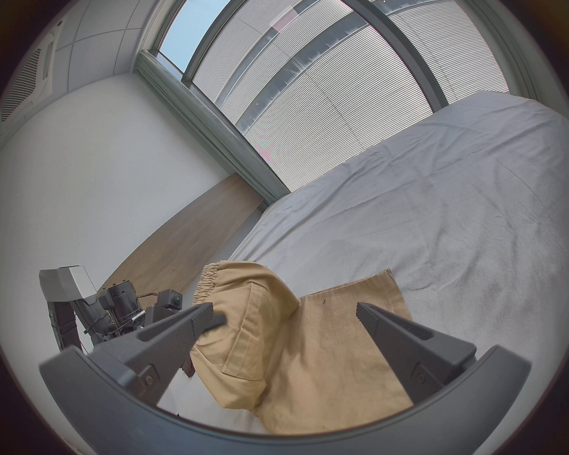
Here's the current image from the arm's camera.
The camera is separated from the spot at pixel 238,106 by 43.6 inches.
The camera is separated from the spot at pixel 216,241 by 41.4 inches.
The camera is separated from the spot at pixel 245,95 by 40.2 inches.
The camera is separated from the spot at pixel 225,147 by 47.7 inches.
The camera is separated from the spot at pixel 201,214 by 41.1 inches.
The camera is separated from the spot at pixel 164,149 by 39.9 inches.
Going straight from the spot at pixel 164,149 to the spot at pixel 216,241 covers 36.6 inches.
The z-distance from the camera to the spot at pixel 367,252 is 11.8 inches.
